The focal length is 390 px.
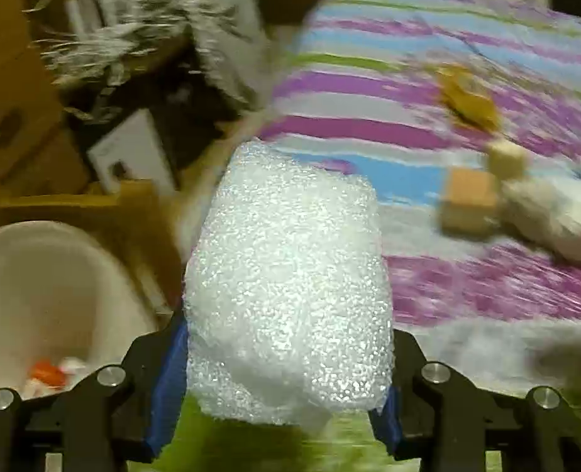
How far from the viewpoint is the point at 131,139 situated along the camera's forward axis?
37.53 inches

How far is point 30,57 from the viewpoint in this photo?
0.600 meters

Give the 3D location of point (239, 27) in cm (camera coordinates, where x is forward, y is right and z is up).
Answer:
(145.7, -21.0, 87.8)

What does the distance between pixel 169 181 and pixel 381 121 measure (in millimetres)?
873

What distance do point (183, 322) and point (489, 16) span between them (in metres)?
1.042

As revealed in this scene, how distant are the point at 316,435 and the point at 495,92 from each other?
480 mm

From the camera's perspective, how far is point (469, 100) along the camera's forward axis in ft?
1.263

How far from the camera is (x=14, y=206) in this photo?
343 millimetres

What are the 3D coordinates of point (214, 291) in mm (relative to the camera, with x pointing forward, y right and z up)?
(98, -20, -15)

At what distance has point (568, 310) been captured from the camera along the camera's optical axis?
0.212m

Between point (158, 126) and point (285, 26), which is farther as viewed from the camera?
point (285, 26)

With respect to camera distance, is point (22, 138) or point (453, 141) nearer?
point (453, 141)

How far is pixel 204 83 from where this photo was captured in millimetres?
1190

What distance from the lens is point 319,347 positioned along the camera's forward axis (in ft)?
0.279

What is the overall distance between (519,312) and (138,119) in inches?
39.13

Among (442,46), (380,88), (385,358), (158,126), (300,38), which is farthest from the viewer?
(158,126)

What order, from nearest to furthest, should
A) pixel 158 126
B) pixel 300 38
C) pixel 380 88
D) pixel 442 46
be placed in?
pixel 380 88 < pixel 442 46 < pixel 300 38 < pixel 158 126

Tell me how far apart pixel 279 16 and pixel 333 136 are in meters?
2.346

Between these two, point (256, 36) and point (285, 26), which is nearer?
point (256, 36)

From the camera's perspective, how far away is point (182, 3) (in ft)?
3.443

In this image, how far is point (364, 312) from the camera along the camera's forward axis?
93 mm

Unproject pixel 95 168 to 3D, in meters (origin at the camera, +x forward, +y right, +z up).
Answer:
(0.861, -0.484, 0.162)

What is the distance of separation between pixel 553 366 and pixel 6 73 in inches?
34.90
